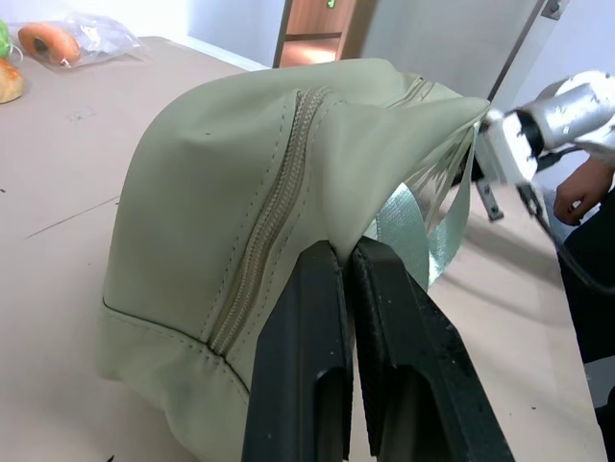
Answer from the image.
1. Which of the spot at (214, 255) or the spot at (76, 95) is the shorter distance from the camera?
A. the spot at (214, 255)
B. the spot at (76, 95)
A
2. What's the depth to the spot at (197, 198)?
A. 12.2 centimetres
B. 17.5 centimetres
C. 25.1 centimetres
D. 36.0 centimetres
A
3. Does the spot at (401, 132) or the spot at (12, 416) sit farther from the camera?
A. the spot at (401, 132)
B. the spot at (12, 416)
B
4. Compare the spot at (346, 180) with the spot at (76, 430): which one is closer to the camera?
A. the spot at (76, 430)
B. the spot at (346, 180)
B
